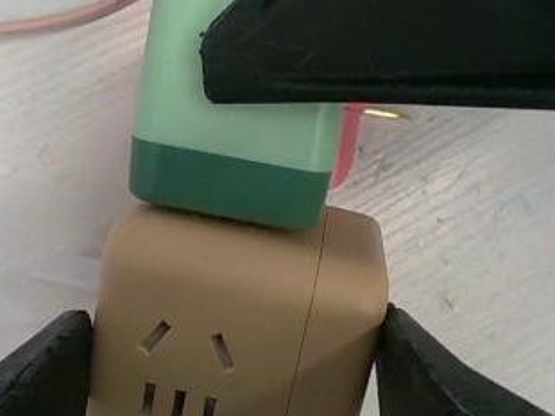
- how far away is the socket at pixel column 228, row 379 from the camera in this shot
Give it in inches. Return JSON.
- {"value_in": 5.4}
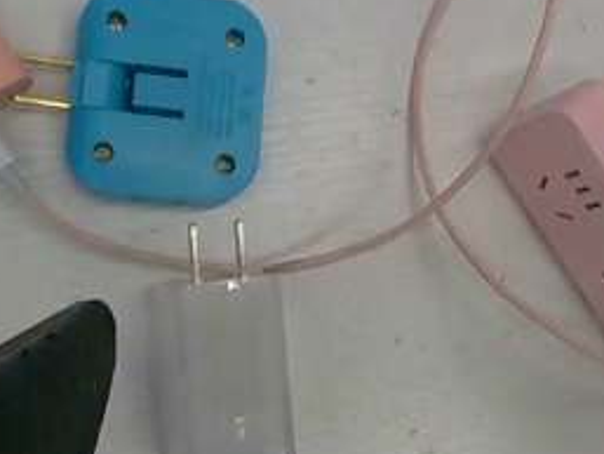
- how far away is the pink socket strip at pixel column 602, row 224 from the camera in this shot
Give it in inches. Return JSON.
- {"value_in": 11.8}
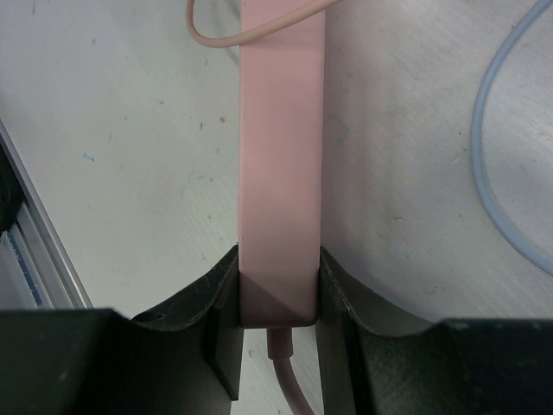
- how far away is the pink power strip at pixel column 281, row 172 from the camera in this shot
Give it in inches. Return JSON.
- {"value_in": 4.3}
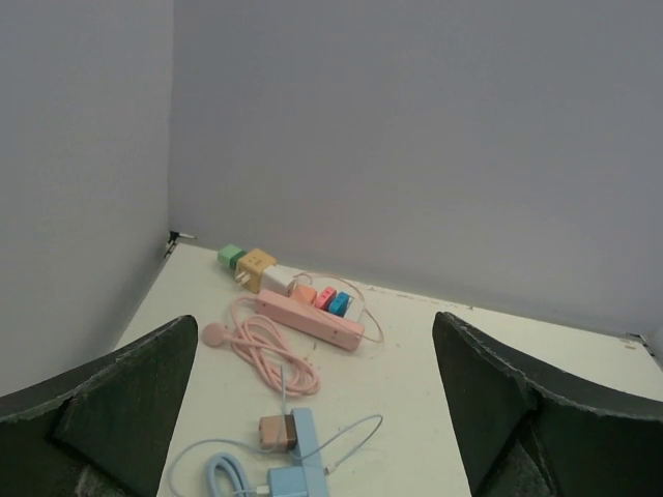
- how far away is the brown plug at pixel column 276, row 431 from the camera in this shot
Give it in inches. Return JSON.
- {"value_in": 21.3}
